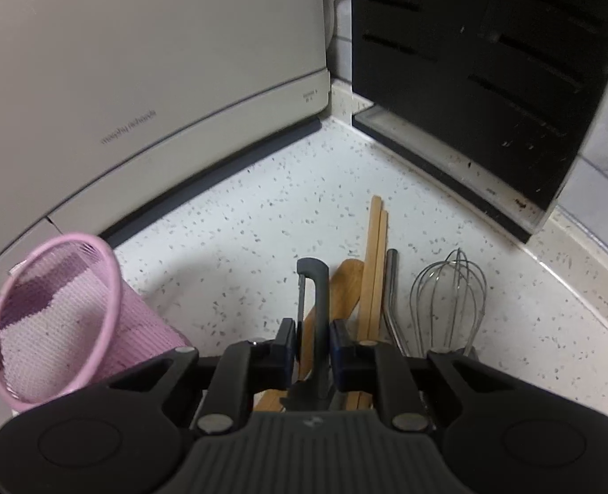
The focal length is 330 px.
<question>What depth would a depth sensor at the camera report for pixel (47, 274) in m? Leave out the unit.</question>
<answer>0.135</answer>
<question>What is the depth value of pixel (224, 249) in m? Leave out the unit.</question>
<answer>0.244</answer>
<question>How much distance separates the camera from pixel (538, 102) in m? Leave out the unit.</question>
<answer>0.120</answer>
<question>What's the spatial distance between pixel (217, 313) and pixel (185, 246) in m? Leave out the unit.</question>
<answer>0.067</answer>
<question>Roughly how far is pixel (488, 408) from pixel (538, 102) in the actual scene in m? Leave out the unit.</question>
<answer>0.142</answer>
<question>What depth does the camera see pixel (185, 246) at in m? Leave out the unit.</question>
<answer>0.249</answer>
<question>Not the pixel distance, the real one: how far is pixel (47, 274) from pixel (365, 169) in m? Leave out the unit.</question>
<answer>0.252</answer>
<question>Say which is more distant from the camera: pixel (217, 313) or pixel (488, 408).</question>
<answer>pixel (217, 313)</answer>
